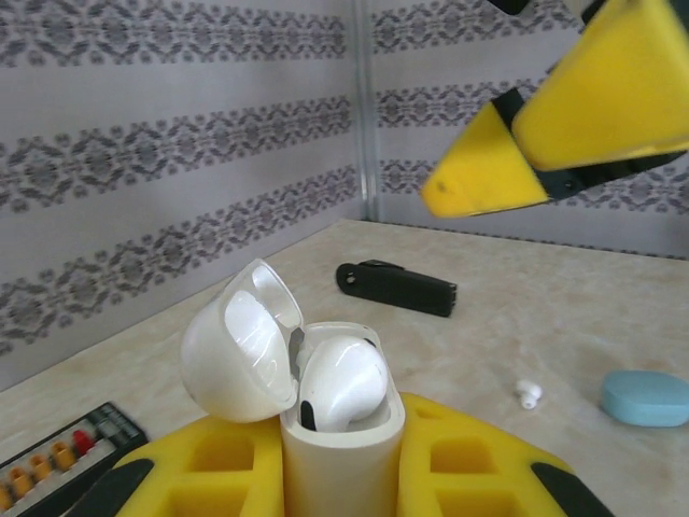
Which is more close to camera, the spot at (79, 75) or the spot at (664, 421)?
(a) the spot at (79, 75)
(b) the spot at (664, 421)
Answer: b
Which is more close to camera, the spot at (228, 226) or the spot at (460, 294)?
(a) the spot at (228, 226)
(b) the spot at (460, 294)
Answer: b
Which is more close to camera, the spot at (176, 240) or the spot at (341, 119)?
(a) the spot at (341, 119)
(b) the spot at (176, 240)
Answer: b
How far into the scene is the spot at (491, 313), counting from the camera?
(a) 10.0 inches
(b) 18.9 inches
(c) 35.6 inches
(d) 67.1 inches
Answer: b
Find the distance between the spot at (79, 75) and the spot at (176, 240).
(a) 5.2 inches
(b) 8.6 inches
Answer: b
Measure how far the spot at (228, 226) and the spot at (664, 421) are from each other.
(a) 21.6 inches
(b) 5.9 inches
(c) 3.1 inches
(d) 11.3 inches
Answer: a
